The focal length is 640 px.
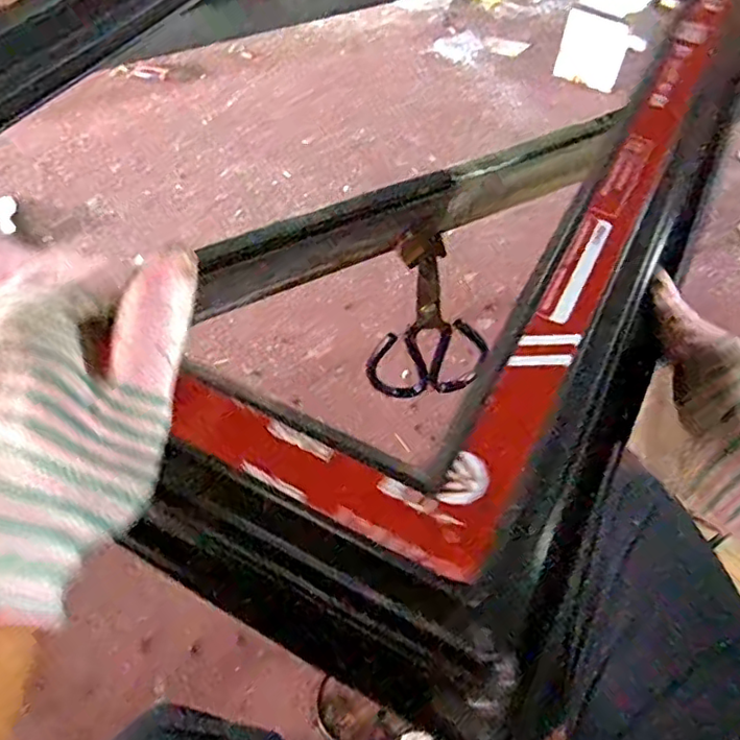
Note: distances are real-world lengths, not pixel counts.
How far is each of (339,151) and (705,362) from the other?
1.74 metres

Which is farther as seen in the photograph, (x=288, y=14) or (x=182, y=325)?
(x=288, y=14)

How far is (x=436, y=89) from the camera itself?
2.11 m

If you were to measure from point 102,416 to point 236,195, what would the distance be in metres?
1.68

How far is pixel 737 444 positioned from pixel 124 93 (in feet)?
7.51

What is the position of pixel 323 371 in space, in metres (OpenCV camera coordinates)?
(-0.108, 0.001, 1.507)

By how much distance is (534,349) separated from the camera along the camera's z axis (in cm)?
26.6

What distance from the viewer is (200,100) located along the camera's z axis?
6.980ft

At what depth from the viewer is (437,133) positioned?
2.13 meters

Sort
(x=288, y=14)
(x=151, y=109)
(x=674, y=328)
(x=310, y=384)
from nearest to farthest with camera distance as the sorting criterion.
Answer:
(x=674, y=328) → (x=288, y=14) → (x=310, y=384) → (x=151, y=109)

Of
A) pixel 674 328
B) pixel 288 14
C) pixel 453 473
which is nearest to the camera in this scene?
pixel 453 473

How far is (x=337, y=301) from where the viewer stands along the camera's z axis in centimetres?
148.5

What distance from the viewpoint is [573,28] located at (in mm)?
2042

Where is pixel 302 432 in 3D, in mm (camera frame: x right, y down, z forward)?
(-26, 24, 252)

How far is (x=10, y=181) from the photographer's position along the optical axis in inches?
73.96

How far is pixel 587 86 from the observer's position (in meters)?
2.12

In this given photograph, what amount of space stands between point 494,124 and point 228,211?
36.18 inches

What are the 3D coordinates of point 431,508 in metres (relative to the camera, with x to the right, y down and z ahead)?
(0.022, 0.049, 0.229)

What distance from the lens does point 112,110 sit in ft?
6.88

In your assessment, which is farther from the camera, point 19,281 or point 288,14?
point 288,14

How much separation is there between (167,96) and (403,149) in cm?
86.2

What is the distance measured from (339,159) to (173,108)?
2.109 feet

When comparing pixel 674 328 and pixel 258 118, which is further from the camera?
pixel 258 118
